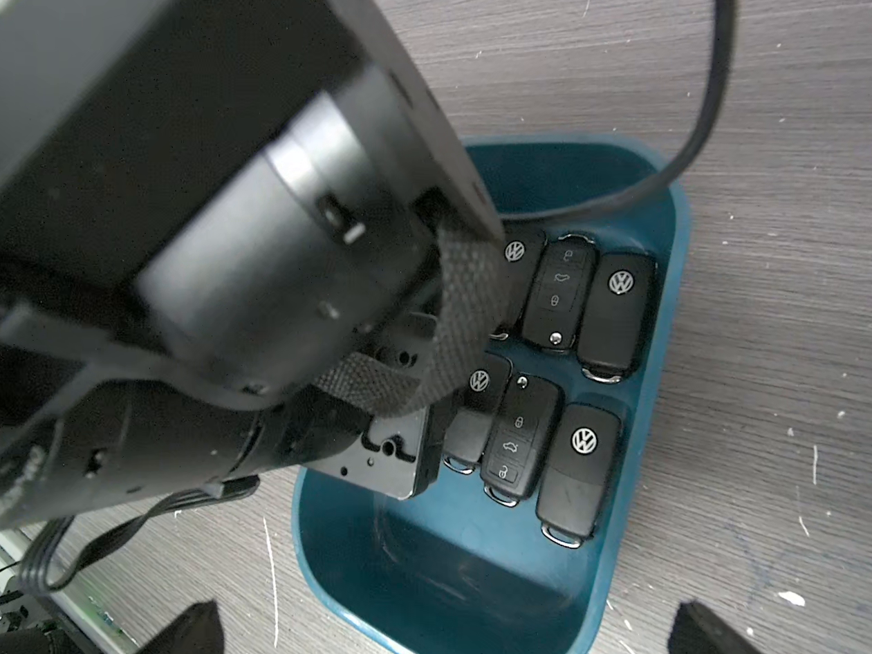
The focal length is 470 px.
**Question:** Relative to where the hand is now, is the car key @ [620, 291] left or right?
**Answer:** Right.

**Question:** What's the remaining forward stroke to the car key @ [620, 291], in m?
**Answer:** Approximately 0.175m.

